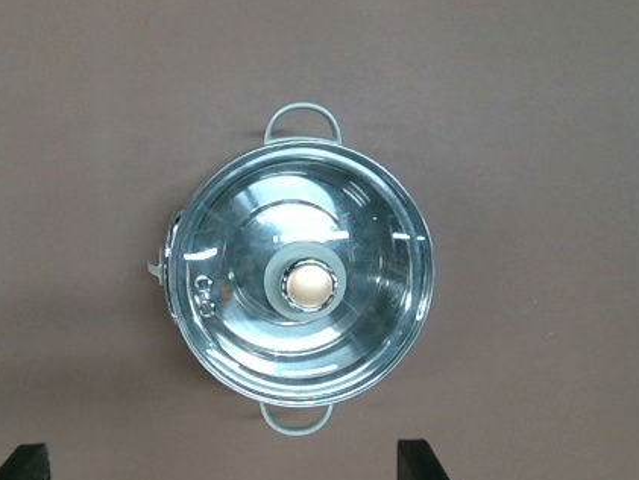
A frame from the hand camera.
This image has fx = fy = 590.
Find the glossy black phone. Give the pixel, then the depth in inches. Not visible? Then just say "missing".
missing

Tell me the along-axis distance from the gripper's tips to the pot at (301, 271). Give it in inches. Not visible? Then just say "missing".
12.5in.

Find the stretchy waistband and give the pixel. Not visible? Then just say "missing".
missing

